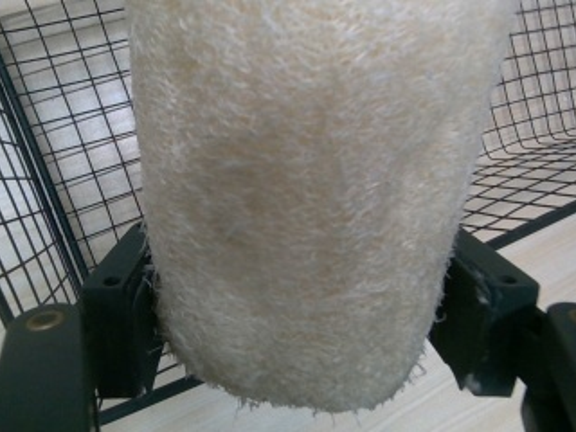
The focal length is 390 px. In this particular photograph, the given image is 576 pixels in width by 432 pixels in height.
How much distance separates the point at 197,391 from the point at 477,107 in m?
0.19

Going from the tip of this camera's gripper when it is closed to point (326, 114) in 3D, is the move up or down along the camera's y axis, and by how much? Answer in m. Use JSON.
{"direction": "up", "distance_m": 0.018}

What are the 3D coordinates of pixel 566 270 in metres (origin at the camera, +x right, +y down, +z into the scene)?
(0.182, 0.036, 0.272)

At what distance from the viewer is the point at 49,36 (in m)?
0.16

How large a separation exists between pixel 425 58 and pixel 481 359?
0.05 meters

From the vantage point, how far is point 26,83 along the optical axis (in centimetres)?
15.4

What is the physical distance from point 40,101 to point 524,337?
0.18m

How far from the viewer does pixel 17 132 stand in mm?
151

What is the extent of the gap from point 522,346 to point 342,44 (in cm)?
5.8

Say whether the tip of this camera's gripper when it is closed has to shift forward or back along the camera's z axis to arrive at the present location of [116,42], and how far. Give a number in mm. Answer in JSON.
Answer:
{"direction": "forward", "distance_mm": 51}

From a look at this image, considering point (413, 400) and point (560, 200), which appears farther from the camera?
point (560, 200)

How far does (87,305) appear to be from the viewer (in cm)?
6.7

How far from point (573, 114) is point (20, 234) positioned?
32.4 cm

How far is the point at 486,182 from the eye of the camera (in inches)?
9.54

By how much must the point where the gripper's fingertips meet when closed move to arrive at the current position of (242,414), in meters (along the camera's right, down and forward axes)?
(-0.024, 0.096, 0.086)

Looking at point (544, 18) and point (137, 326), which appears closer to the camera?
point (137, 326)

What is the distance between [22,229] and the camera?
0.518 ft

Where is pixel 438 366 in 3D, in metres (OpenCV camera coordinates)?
(0.089, 0.090, 0.242)

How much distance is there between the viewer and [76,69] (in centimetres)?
16.1

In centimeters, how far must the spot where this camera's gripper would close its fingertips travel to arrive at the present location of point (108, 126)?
10.6

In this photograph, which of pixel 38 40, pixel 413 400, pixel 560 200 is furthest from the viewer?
pixel 560 200

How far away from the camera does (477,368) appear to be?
68 mm

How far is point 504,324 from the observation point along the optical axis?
0.220ft

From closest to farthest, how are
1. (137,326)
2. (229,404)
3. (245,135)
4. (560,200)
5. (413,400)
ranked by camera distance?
(245,135) → (137,326) → (229,404) → (413,400) → (560,200)

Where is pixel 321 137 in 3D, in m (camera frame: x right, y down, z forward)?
(0.003, -0.008, 0.042)
